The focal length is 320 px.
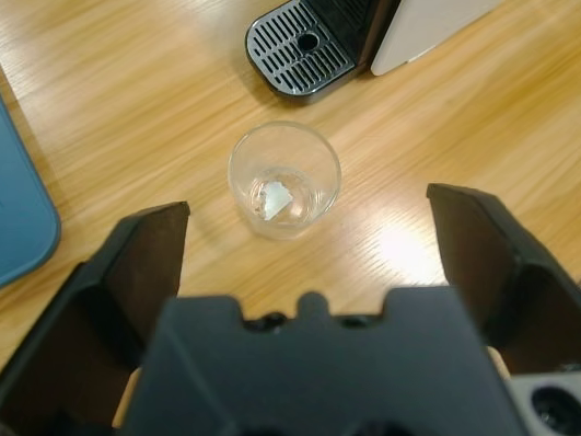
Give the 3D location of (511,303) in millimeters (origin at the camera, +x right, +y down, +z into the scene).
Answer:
(54, 21, 77)

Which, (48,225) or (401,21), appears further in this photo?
(48,225)

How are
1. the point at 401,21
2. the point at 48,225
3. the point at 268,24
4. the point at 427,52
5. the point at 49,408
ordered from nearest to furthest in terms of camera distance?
the point at 49,408
the point at 401,21
the point at 48,225
the point at 268,24
the point at 427,52

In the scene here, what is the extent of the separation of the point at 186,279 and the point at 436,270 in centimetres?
21.7

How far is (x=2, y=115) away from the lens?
0.28 meters

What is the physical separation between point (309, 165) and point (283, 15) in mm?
133

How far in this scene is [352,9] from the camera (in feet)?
0.81

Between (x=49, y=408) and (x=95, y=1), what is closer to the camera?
(x=49, y=408)

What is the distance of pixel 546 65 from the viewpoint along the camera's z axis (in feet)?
1.09

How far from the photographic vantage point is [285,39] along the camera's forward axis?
0.951 ft

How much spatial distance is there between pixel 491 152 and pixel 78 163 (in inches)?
14.78

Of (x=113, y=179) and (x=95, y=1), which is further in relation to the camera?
(x=95, y=1)

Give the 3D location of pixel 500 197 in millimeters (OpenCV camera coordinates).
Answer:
(200, -19, 302)

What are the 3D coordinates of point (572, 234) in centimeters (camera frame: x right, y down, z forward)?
(27.2, 1.6, 30.0)

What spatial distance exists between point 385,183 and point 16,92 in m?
0.33

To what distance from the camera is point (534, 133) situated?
1.041ft

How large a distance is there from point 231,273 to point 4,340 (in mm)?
178

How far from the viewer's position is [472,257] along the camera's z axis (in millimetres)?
92

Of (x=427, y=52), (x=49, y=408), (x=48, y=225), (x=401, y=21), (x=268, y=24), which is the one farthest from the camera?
(x=427, y=52)

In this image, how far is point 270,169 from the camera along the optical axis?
11.50 inches

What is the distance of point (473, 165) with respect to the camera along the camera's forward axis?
1.005 feet

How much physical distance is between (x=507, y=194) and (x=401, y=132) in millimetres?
118

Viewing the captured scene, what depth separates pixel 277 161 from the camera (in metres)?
0.29
